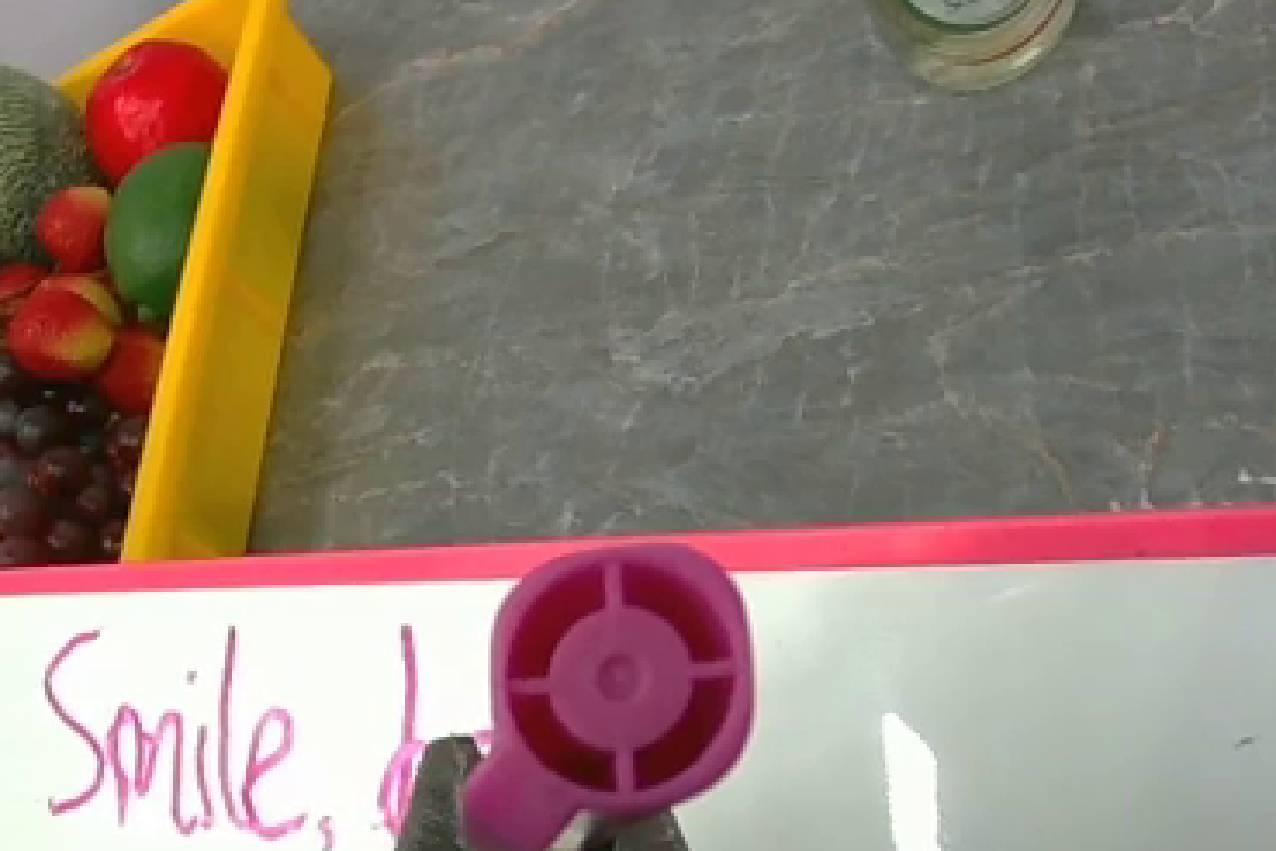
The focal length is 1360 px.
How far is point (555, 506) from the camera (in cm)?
45.9
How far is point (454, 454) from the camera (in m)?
0.50
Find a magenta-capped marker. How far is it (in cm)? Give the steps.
Location: (620, 645)
Endpoints: (495, 733), (747, 627)
Size in pixels = sqrt((747 - 495)^2 + (733 - 627)^2) = 273 px
True size: about 1.8 cm
Depth = focal length * true size / size in pixels = 1360 * 1.8 / 273 = 9.0 cm
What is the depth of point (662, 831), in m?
0.13
